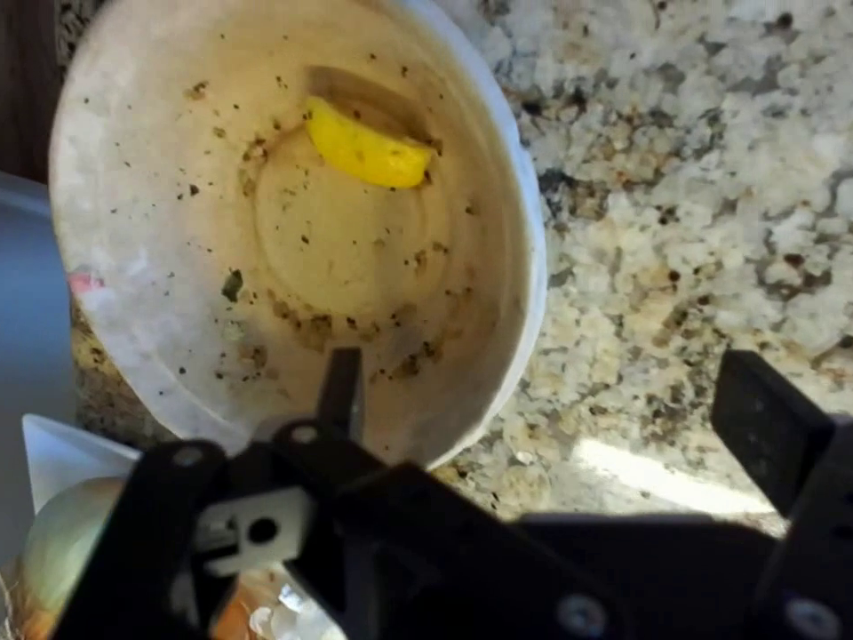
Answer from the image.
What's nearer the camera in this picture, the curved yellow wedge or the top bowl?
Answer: curved yellow wedge
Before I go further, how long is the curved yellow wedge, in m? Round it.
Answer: 0.05
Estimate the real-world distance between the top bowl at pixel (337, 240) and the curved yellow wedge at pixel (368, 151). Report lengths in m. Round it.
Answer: 0.05
